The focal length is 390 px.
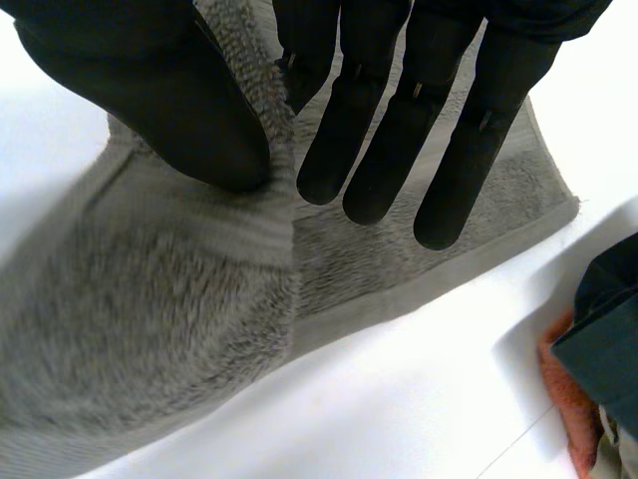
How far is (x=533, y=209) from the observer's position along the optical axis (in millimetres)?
292

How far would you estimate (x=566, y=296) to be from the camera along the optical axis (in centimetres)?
29.4

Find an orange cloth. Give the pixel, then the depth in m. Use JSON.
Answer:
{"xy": [563, 389], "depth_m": 0.256}

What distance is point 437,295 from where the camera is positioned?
24.0cm

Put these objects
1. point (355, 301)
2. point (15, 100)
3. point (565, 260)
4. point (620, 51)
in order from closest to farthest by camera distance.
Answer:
point (15, 100), point (355, 301), point (565, 260), point (620, 51)

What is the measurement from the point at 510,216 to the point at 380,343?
139mm

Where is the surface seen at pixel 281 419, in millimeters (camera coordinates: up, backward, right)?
(-90, -193, -17)

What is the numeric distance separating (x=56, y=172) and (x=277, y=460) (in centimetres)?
16.7

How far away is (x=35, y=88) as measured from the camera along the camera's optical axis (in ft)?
0.55

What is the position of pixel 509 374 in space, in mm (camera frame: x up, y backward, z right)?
(-91, -257, 128)

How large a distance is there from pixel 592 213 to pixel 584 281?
99mm

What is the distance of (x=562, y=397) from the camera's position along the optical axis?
25.6 cm

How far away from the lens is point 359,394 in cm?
21.4

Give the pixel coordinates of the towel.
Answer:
(150, 300)

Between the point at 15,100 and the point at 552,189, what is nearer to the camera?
the point at 15,100

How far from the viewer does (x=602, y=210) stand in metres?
0.33

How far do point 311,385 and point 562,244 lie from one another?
0.748 ft

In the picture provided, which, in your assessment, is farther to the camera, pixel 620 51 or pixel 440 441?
pixel 620 51

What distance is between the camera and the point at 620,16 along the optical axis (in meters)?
0.42
